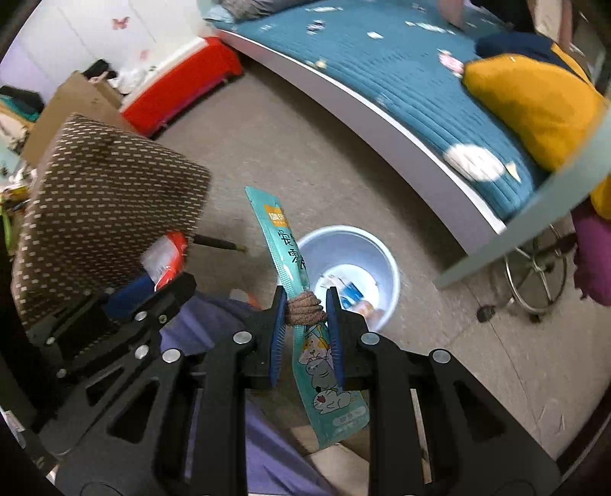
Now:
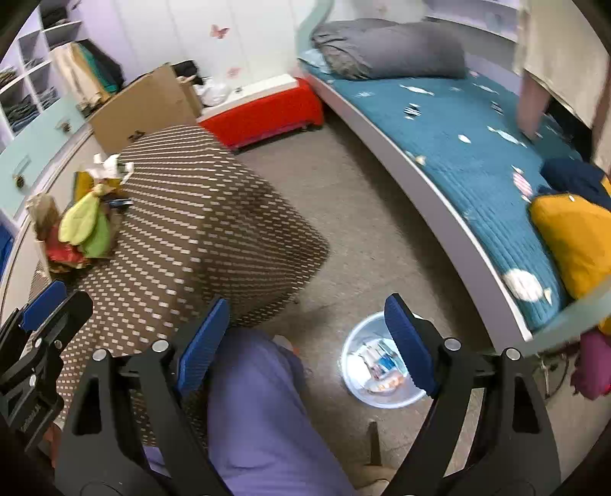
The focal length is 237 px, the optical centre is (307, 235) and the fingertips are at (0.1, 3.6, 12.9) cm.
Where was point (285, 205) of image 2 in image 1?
[137, 145]
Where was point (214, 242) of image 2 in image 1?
[55, 197]
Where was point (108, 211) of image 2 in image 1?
[11, 215]
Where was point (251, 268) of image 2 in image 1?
[106, 214]
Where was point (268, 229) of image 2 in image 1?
[127, 174]
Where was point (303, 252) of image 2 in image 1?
[177, 186]
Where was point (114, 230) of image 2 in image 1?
[17, 228]
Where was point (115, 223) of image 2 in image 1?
[19, 221]
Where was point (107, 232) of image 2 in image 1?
[9, 231]
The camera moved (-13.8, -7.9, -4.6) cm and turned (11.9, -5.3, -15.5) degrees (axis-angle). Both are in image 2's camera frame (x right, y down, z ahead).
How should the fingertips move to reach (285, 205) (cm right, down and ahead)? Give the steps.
Match in image 1: (137, 145)
Lens distortion: too large to triangulate
Estimated depth ≈ 32.7 cm
Right of the camera ≈ -3.2 cm
Down from the camera ≈ -4.2 cm
From the fingertips = (right, down, depth) - fingertips = (-3.2, -4.2, 32.7) - (0.1, 3.6, 12.9) = (-3.3, -7.8, 19.8) cm
Between the fingers? no
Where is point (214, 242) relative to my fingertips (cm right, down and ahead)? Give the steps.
Match in image 1: (55, 197)
Lens distortion: too large to triangulate
Estimated depth ≈ 20.7 cm
Right of the camera ≈ -8.7 cm
Down from the camera ≈ 0.6 cm
From the fingertips = (right, down, depth) - fingertips = (-8.7, 0.6, 20.7) - (0.1, 3.6, 12.9) = (-8.8, -3.0, 7.8) cm
Between the fingers? no
